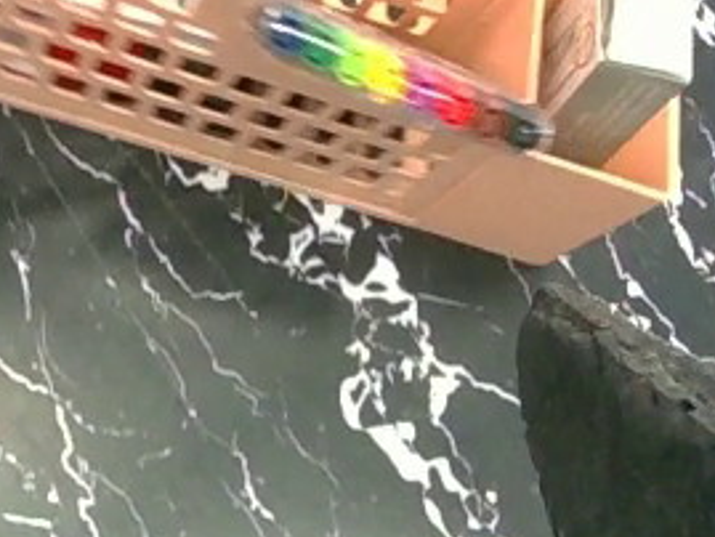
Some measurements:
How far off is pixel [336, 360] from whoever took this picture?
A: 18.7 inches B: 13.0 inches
A: 18.7 inches
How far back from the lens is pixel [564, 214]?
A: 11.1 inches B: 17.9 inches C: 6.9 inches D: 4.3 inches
B: 17.9 inches
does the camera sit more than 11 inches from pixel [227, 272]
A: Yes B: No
A: Yes
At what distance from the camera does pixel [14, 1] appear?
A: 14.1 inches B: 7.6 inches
A: 14.1 inches
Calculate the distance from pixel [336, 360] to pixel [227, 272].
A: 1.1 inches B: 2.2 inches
B: 2.2 inches
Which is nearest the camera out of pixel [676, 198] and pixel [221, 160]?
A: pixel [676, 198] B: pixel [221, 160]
B: pixel [221, 160]
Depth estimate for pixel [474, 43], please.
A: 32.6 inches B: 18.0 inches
B: 18.0 inches
